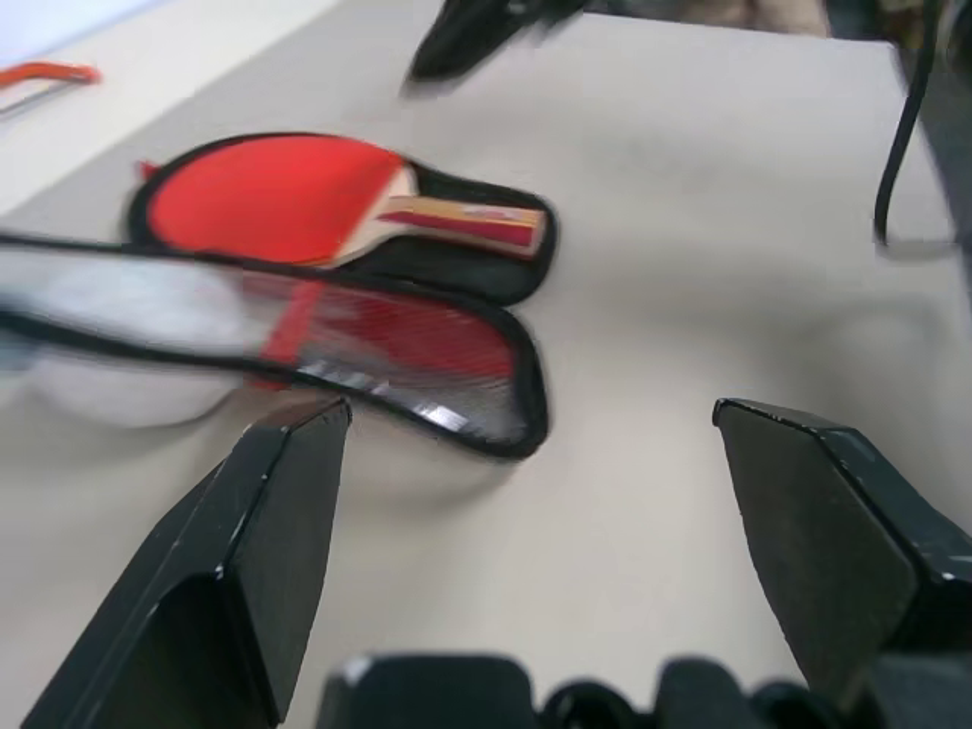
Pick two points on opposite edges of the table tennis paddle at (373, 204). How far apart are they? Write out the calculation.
Real size ≈ 25.6 cm
Opposite edges: (158, 186), (544, 220)
Size in pixels = √((544 − 158)² + (220 − 186)²) = 387 px
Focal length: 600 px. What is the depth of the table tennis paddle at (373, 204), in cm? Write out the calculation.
Distance = focal length × real size ÷ size in pixels = 600 × 25.6 ÷ 387 = 39.7 cm
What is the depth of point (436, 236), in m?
0.356
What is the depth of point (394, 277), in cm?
33.3
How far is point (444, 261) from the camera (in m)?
0.340
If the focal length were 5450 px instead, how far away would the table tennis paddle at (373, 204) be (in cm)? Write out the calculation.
Distance = focal length × real size ÷ size in pixels = 5450 × 25.6 ÷ 387 = 360.5 cm
